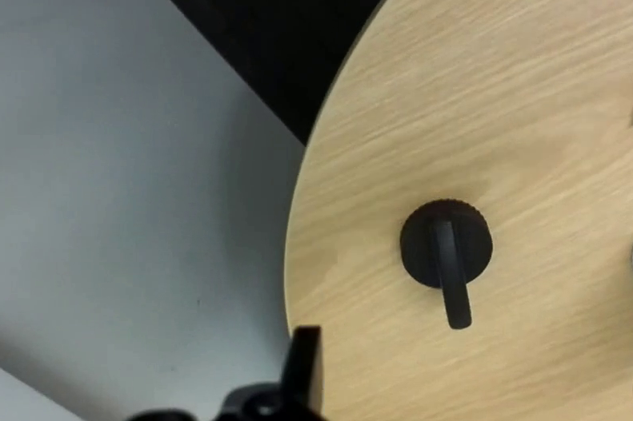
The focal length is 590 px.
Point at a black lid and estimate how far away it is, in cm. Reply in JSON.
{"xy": [423, 249], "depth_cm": 43.2}
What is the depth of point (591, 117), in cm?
40.0
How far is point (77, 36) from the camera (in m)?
0.659
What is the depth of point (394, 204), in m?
0.436
